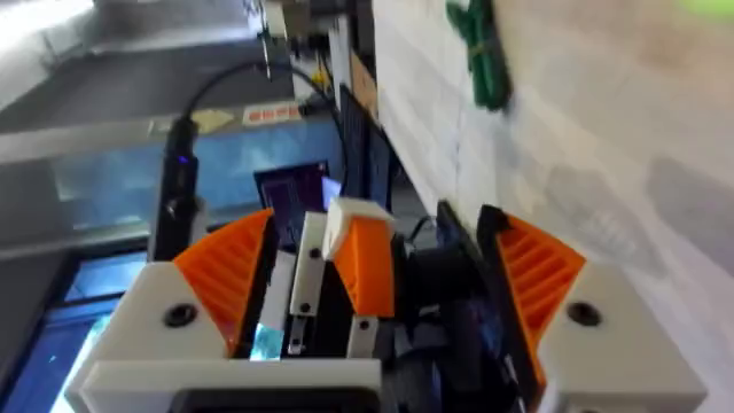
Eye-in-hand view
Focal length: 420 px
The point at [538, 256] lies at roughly 0.18 m from the camera.
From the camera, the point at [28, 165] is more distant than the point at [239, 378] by 2.90 m.
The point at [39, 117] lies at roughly 4.85 m from the camera.
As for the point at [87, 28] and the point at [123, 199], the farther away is the point at [87, 28].
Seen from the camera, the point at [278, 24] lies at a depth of 2.43 m.
